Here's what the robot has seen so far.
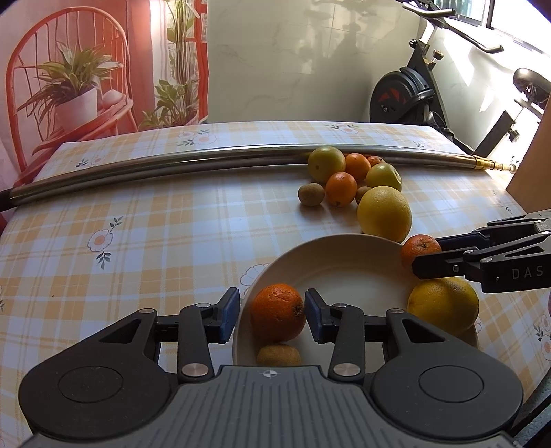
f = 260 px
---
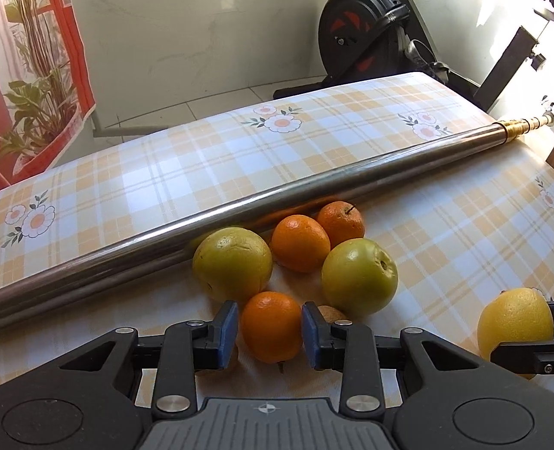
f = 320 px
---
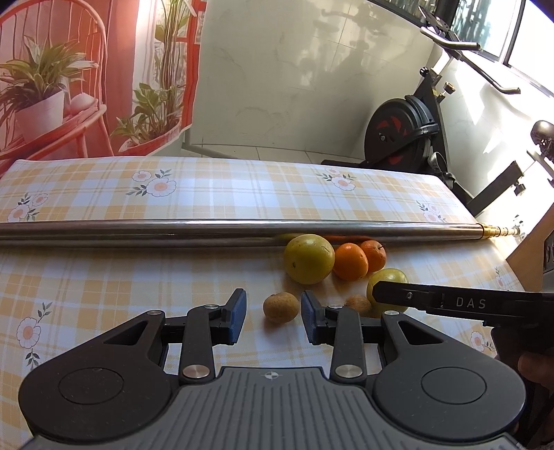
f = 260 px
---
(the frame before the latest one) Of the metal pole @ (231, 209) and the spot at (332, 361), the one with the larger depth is the metal pole @ (231, 209).
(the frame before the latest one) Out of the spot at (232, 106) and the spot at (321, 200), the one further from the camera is the spot at (232, 106).
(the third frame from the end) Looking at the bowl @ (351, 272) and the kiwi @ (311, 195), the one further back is the kiwi.
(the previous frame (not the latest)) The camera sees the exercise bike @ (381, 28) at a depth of 882 mm.
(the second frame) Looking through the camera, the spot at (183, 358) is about 77 mm away.
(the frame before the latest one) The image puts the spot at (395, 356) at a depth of 91 mm.
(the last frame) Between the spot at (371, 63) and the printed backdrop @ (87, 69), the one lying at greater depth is the spot at (371, 63).
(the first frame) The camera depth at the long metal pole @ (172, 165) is 297 mm.
